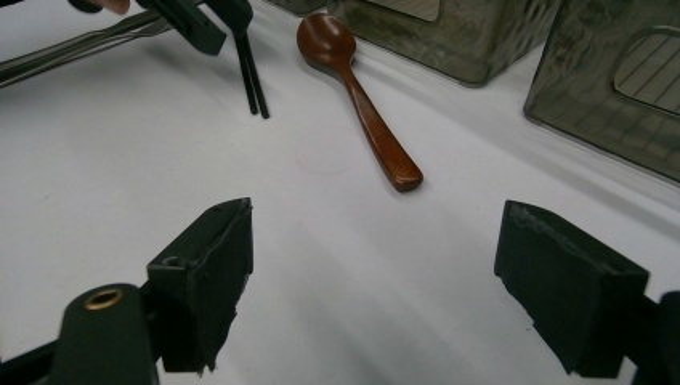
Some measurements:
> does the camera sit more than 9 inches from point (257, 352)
No
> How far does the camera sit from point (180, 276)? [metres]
0.061 metres.
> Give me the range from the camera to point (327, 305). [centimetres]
It's about 13.9 centimetres away.
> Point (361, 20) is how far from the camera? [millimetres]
Looks like 261 millimetres.
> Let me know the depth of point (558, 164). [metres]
That's 0.174 metres.
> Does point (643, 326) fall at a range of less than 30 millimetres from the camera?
No
